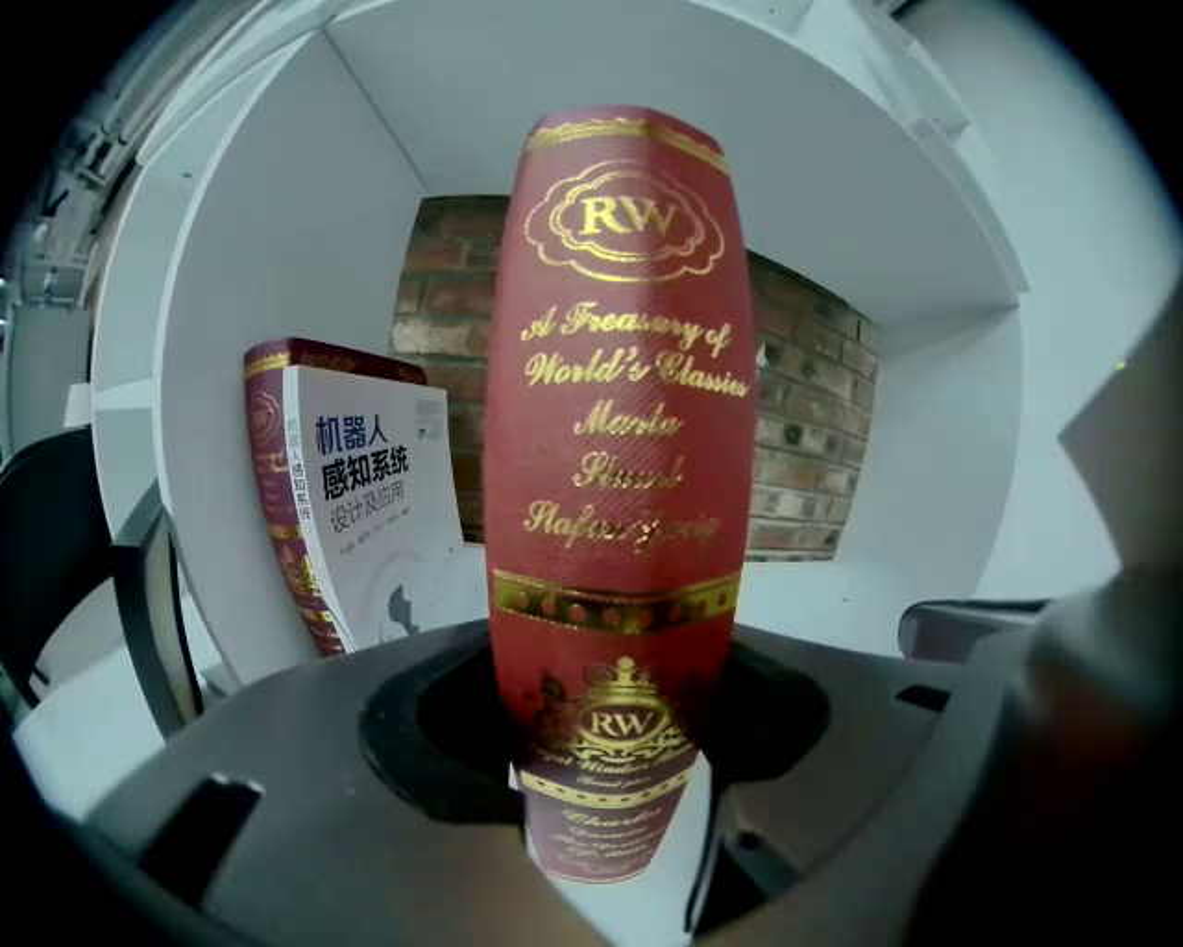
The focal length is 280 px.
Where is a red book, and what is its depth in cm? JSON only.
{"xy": [627, 465], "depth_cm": 5.0}
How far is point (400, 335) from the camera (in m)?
0.33
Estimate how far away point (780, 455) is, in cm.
41.9
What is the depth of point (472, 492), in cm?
38.3
